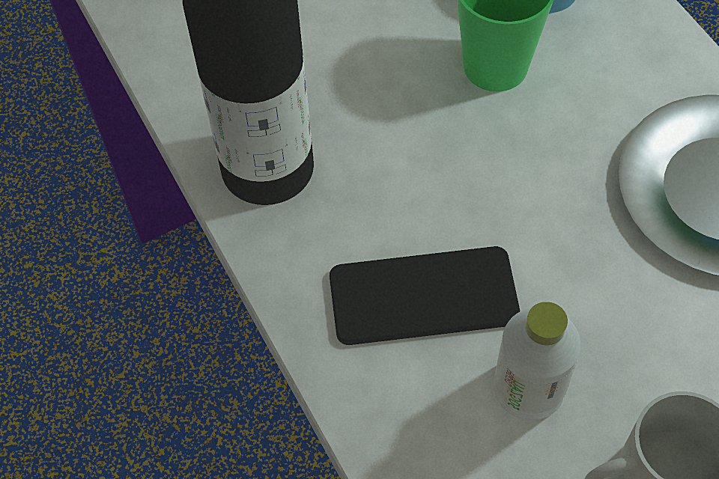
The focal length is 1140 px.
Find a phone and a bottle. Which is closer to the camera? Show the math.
Phone: at (422, 295), depth ~ 99.6 cm
Bottle: at (536, 361), depth ~ 86.3 cm
Depths: 86.3 < 99.6
Closer: bottle
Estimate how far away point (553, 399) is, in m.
0.913
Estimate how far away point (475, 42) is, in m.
1.053
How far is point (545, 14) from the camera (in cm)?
102.5
